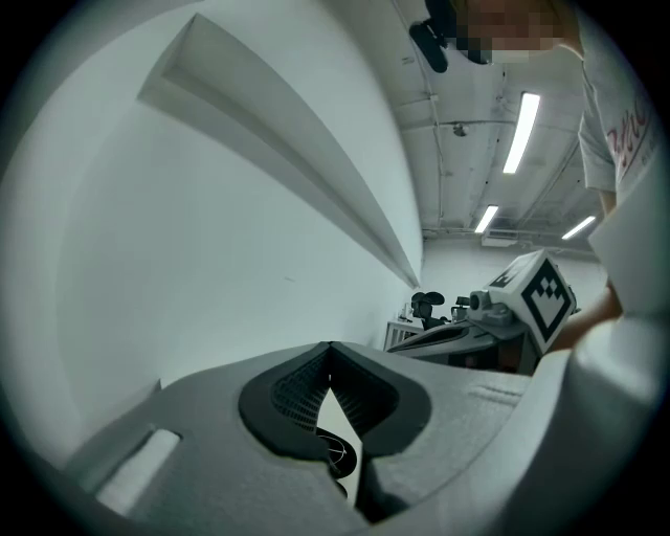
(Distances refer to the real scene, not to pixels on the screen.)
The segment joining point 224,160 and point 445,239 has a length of 5157 mm.
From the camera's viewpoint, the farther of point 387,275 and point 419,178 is point 419,178.
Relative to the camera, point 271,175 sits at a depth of 426 mm.
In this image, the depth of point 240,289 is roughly 376 mm.
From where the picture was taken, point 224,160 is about 304 mm away.
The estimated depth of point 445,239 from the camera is 4031 mm.
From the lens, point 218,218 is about 317 mm away.
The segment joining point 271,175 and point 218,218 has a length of 215 mm.
